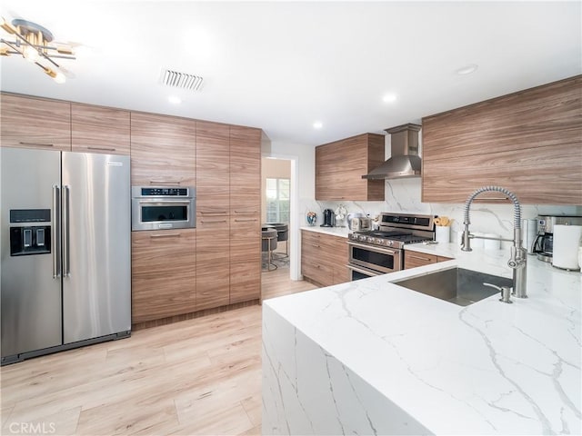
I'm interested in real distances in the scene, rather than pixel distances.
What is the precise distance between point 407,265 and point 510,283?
1228 millimetres

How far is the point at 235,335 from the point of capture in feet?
9.22

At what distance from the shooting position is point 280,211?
7.83 meters

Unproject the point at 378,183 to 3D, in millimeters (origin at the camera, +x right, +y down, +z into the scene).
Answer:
(1244, -496, 3930)

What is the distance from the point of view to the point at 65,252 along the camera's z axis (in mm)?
2467

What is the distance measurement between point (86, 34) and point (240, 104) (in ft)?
4.24

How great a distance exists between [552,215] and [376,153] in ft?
6.69

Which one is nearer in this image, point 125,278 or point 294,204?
point 125,278

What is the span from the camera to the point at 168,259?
3.03 metres

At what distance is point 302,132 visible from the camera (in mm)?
3748

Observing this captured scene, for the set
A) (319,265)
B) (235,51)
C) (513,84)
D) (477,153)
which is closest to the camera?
(235,51)

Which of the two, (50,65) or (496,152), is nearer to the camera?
(50,65)

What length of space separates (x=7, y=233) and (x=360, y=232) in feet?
11.5

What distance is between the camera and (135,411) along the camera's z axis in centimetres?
179

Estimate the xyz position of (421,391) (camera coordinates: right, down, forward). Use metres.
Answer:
(0.31, 0.42, 0.67)

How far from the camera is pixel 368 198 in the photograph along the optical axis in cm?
382

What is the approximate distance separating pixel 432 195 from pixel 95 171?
3369 millimetres

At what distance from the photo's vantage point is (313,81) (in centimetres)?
214

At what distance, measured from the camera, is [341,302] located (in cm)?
124

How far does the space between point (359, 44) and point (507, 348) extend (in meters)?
1.65

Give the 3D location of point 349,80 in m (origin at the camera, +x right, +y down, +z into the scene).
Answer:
(0.45, -1.05, 2.12)

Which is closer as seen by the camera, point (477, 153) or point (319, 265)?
point (477, 153)

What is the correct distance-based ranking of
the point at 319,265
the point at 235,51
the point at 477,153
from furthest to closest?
the point at 319,265, the point at 477,153, the point at 235,51
